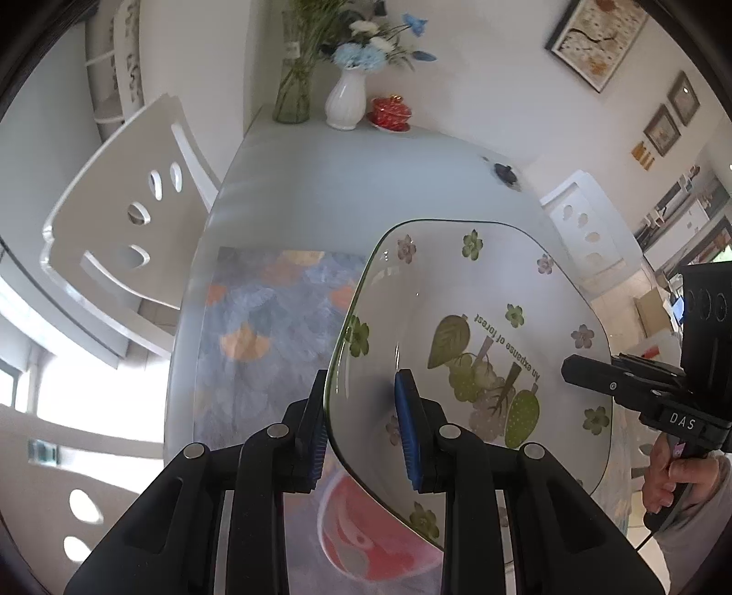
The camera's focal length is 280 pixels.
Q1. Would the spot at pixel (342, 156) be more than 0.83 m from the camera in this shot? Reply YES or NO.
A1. NO

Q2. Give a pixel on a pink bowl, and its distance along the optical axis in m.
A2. (366, 536), 0.20 m

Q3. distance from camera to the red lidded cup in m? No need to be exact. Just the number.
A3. 0.52

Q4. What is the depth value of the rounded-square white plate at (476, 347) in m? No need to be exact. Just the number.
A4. 0.15

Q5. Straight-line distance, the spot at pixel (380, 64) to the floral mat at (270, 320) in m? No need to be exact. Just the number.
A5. 0.53

